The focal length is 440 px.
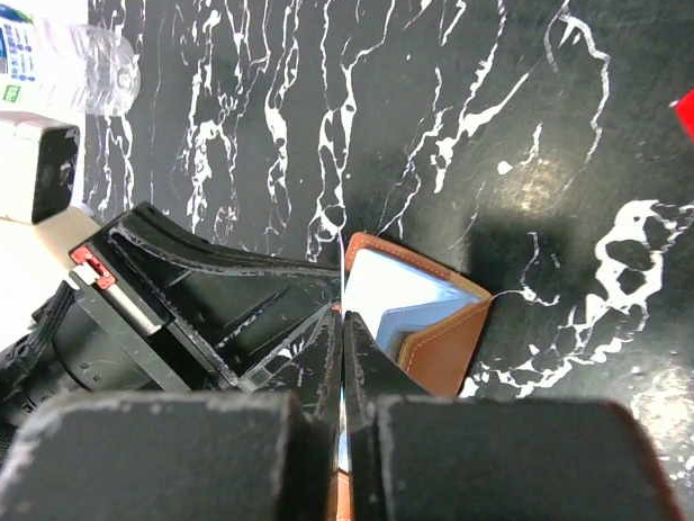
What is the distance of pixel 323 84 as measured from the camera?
26.0 centimetres

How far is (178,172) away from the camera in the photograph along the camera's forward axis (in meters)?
0.38

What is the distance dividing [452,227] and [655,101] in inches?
3.69

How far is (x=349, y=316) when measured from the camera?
140 millimetres

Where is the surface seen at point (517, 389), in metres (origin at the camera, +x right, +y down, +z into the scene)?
(0.081, 0.061, 0.206)

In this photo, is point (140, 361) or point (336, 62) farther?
point (336, 62)

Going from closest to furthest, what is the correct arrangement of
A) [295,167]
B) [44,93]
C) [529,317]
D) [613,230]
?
1. [613,230]
2. [529,317]
3. [295,167]
4. [44,93]

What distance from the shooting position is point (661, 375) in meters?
0.17

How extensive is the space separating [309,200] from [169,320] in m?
0.12

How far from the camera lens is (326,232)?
0.898 ft

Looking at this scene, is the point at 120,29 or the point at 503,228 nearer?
the point at 503,228

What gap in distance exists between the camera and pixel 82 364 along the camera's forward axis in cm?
20.8

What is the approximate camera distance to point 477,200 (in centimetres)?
20.7

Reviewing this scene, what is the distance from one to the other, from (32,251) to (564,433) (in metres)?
0.21

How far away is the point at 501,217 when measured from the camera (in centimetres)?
20.1

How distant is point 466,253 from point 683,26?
0.12 metres

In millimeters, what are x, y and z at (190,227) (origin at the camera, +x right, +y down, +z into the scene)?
(-134, -28, 378)

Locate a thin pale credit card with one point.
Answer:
(343, 279)
